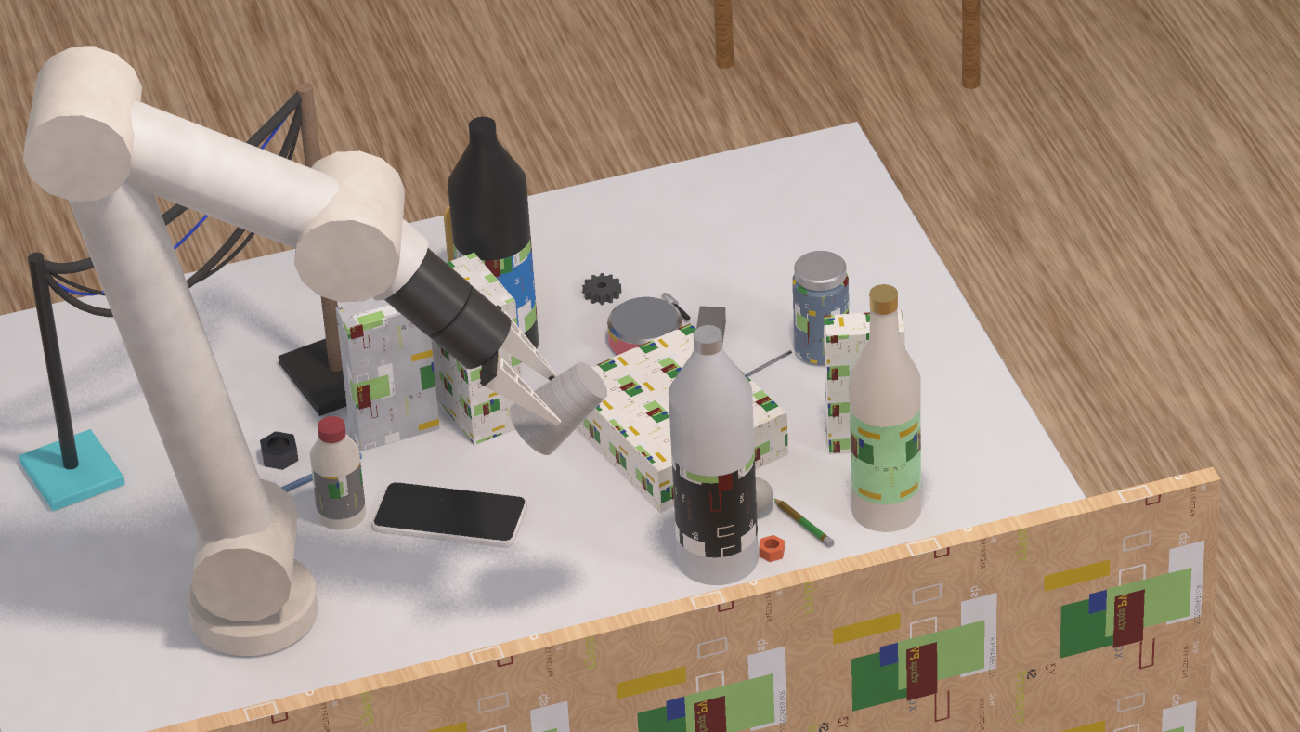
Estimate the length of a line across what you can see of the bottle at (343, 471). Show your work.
Real size ≈ 5.3 cm
Edge pixels: (312, 475), (361, 470)
Size in pixels = √((361 − 312)² + (475 − 470)²) = 49 px
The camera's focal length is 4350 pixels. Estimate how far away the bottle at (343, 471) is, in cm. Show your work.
Depth = focal length × real size / size in pixels = 4350 × 5.3 / 49 = 470.5 cm
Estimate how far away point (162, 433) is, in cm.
445.6
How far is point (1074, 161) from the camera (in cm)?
643.9
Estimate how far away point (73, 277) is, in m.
6.330
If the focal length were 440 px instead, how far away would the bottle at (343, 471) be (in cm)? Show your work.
Depth = focal length × real size / size in pixels = 440 × 5.3 / 49 = 47.6 cm
